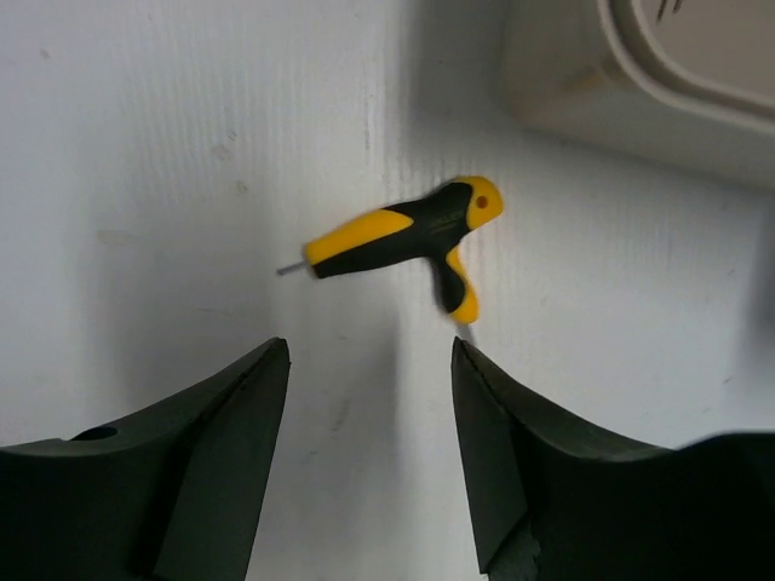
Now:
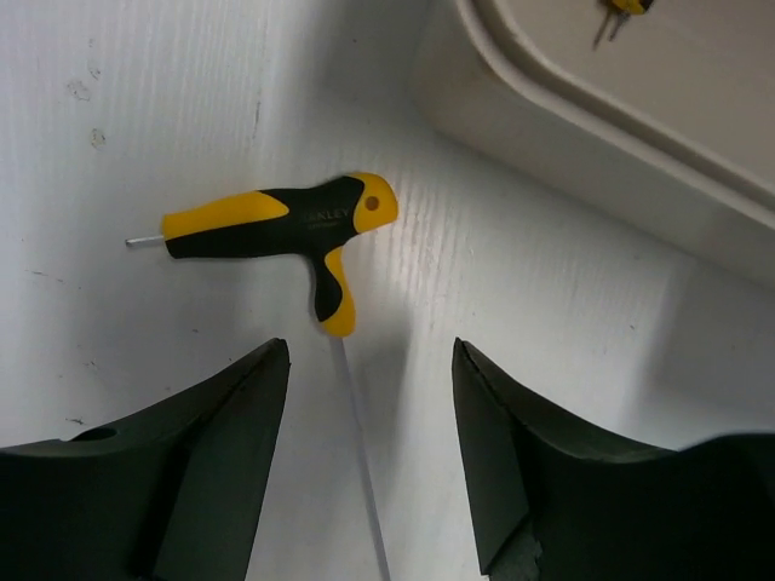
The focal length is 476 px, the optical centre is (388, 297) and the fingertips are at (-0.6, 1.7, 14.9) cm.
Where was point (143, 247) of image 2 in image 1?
[290, 274]
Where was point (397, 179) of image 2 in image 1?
[495, 177]
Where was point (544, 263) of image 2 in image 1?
[637, 229]
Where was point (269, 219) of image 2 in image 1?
[397, 231]
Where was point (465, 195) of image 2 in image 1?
[557, 180]
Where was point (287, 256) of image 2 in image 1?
[412, 261]
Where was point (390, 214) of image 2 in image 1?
[497, 209]
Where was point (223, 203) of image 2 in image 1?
[356, 225]
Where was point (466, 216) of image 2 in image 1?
[559, 198]
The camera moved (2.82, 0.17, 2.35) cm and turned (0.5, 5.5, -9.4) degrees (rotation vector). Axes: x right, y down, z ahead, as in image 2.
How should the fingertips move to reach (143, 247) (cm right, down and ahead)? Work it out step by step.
In image 1: (290, 274)
Lens distortion: small
Corrected for the turn = (290, 274) rotated by (-0.5, -5.5, 9.4) degrees = (246, 258)
Parallax in x = 246 − 143 = 103 px
Pixels from centre = 246 − 388 = -142 px
Depth = (focal length × move right − pixels from centre × move ahead) / parallax = (476 × 2.82 − (-142) × 2.35) / 103 = (1342.32 − (-333.7)) / 103 = 1676.02 / 103 = 16.3 cm
Right of the camera = (x − centre x) × depth / focal length = (143 − 388) × 16.3 / 476 = -8.4 cm
Down from the camera = (y − centre y) × depth / focal length = (247 − 297) × 16.3 / 476 = -1.7 cm
From the fingertips = (right, down, depth) − fingertips = (-8.4, -1.7, 16.3) − (-0.6, 1.7, 14.9) = (-7.8, -3.4, 1.4) cm
Would the fingertips close on that exact spot? no
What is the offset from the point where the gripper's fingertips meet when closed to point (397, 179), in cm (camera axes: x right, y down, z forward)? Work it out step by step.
In image 1: (495, 177)
Lens distortion: small
Corrected for the turn = (495, 177) rotated by (-0.5, -5.5, 9.4) degrees = (465, 199)
Parallax in x = 465 − 397 = 68 px
Pixels from centre = 465 − 388 = 77 px
Depth = (focal length × move right − pixels from centre × move ahead) / parallax = (476 × 2.82 − 77 × 2.35) / 68 = (1342.32 − 180.95) / 68 = 1161.37 / 68 = 17.1 cm
Right of the camera = (x − centre x) × depth / focal length = (397 − 388) × 17.1 / 476 = 0.3 cm
Down from the camera = (y − centre y) × depth / focal length = (179 − 297) × 17.1 / 476 = -4.2 cm
From the fingertips = (right, down, depth) − fingertips = (0.3, -4.2, 17.1) − (-0.6, 1.7, 14.9) = (0.9, -5.9, 2.2) cm
Would the fingertips close on that exact spot? no
